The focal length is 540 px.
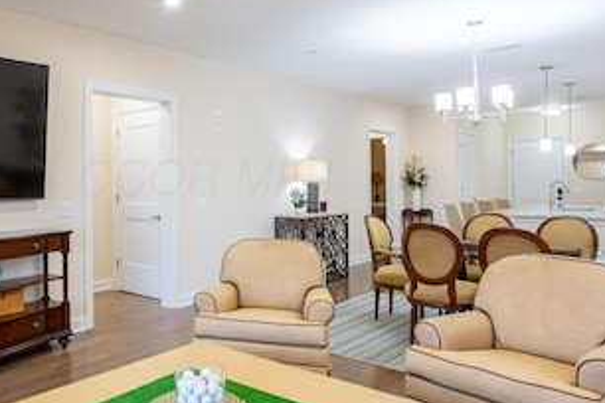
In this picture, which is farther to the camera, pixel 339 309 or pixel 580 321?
pixel 339 309

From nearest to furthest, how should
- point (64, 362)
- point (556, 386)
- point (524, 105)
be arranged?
point (556, 386)
point (64, 362)
point (524, 105)

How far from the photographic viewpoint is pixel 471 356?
9.42 feet

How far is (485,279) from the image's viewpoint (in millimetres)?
3268

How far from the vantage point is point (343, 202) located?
28.0 feet

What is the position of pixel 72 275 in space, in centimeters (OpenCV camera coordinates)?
(-207, 66, 456)

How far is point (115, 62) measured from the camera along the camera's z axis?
484cm

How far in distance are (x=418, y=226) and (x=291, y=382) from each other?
227cm

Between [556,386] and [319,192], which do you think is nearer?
[556,386]

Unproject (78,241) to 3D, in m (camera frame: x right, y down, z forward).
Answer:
(-2.01, 0.36, 4.54)

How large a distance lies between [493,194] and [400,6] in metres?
8.96

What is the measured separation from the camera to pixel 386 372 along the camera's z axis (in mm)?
3978

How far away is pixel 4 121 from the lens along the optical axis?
12.5 feet

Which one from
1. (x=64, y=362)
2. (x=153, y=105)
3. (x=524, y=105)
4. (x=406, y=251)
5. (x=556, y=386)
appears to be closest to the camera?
(x=556, y=386)

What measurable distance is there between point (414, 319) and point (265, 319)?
163cm

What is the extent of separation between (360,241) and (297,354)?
18.8 ft

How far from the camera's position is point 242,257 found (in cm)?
395

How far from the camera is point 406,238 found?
4479mm

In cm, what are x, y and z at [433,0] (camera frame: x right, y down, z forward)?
(96, -155, 430)

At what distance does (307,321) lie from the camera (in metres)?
3.47

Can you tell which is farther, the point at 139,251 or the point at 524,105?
the point at 524,105

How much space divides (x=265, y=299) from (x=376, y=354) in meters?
1.07

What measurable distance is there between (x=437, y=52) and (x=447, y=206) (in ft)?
5.67
